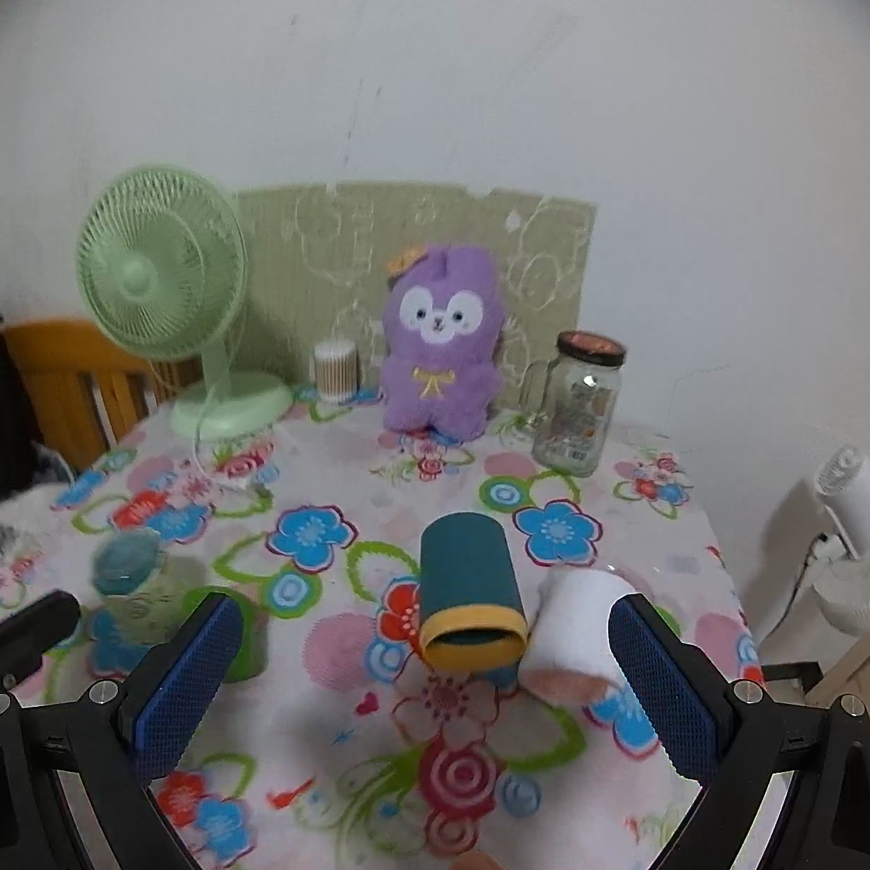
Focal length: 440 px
If the white cup and the purple plush were slid sideways until both sat on one line of sight from the camera, which would be hidden behind the other, the purple plush or the white cup?
Answer:
The purple plush.
Looking from the bottom of the picture upward, is the purple plush seen earlier than the white cup?
Answer:
No.
Suppose the green fan is dragged straight away from the white cup. Which way does it move in the camera's view, right or left?
Answer:
Left.
To stretch a string straight from the camera to one object, which needs the shorter string, the white cup or the purple plush?
Answer:
The white cup.
Rotating the picture 90 degrees counterclockwise, which would sit farther right, the white cup or the green fan?
Answer:
The white cup.
To decrease the gap between the purple plush and the white cup by moving only the purple plush, do I sweep it right or left in the image?
Answer:
Right.
